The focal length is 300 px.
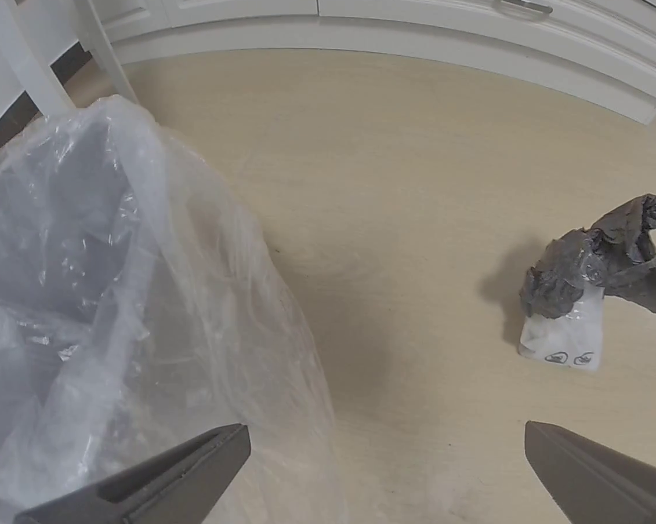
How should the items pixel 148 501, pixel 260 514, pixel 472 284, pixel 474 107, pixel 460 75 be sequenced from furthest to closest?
pixel 460 75, pixel 474 107, pixel 472 284, pixel 260 514, pixel 148 501

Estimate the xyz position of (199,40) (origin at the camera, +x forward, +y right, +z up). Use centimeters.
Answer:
(66.9, -35.3, 57.0)

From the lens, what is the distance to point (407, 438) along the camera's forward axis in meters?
0.255

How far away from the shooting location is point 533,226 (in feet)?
1.133

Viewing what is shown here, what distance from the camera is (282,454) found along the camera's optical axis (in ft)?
0.862

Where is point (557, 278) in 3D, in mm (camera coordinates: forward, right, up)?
(212, 195, -12)

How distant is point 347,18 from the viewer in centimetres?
54.3

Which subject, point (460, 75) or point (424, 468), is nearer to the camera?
point (424, 468)

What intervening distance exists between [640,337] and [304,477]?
1.433 feet

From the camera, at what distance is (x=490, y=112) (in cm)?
46.6

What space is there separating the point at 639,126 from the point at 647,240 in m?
0.614

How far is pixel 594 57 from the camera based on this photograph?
15.16 inches

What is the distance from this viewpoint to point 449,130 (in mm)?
447

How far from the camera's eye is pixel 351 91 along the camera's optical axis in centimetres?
52.3

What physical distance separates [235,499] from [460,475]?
8.78 inches

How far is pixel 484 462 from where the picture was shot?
230 mm

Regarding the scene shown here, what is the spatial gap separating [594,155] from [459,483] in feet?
1.881

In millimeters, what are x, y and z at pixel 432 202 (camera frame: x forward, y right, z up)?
(381, 137, 81)

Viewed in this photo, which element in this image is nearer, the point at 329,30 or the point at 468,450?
the point at 468,450

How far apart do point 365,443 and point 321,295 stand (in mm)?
163

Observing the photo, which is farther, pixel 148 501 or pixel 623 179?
pixel 623 179

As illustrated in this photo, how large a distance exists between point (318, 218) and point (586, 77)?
643mm

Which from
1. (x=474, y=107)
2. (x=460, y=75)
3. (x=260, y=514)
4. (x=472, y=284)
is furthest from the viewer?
(x=460, y=75)
